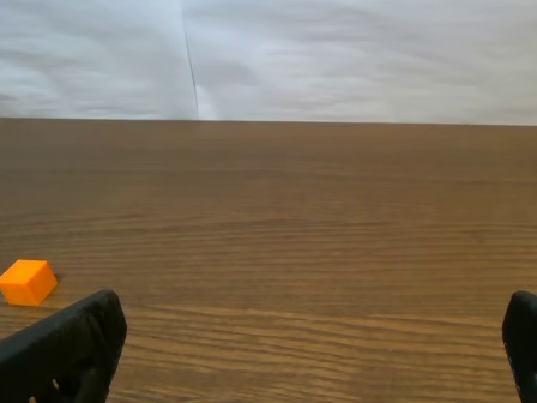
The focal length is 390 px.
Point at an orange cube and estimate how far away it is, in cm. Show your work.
Location: (25, 283)
Opposite edges: (12, 265), (42, 299)
Apparent size = sqrt((42 - 12)^2 + (299 - 265)^2) = 45 px
Physical size: about 3.8 cm
Distance = focal length * physical size / apparent size = 390 * 3.8 / 45 = 32.9 cm
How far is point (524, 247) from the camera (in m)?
0.379
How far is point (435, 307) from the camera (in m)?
0.318
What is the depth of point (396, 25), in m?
0.549
